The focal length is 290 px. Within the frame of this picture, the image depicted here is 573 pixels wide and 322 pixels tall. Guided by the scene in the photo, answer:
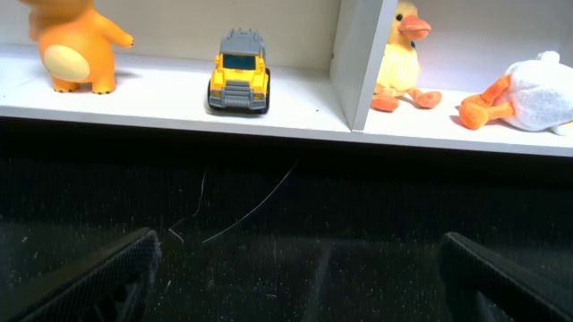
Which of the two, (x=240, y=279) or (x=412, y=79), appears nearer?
(x=240, y=279)

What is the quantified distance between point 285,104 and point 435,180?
24.3 cm

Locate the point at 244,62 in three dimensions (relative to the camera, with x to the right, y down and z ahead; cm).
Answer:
(-3.5, -9.8, 28.6)

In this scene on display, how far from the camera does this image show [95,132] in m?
0.422

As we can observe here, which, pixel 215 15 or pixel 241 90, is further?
pixel 215 15

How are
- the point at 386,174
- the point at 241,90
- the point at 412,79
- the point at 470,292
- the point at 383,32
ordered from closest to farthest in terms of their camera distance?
1. the point at 470,292
2. the point at 383,32
3. the point at 241,90
4. the point at 412,79
5. the point at 386,174

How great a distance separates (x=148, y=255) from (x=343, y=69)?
324 mm

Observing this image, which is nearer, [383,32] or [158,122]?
[383,32]

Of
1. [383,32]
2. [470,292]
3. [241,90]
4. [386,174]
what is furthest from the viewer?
[386,174]

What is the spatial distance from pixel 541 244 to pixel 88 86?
0.547 m

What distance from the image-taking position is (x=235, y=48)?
0.283 m

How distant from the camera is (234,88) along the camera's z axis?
0.282 m

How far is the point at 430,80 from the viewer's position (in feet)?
1.357

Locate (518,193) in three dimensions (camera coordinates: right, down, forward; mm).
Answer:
(335, 45, 403)

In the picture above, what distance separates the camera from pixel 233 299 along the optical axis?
23.9 centimetres

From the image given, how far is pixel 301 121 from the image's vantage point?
1.037 ft

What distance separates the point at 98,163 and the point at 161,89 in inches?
5.08

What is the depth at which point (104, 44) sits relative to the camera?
30.2 centimetres

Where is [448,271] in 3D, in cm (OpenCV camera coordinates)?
(5.4, 3.5, 9.2)

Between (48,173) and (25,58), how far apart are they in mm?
169

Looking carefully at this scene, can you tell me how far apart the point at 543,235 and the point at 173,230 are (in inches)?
16.50

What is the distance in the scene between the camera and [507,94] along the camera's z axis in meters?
0.334

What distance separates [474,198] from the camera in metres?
0.385
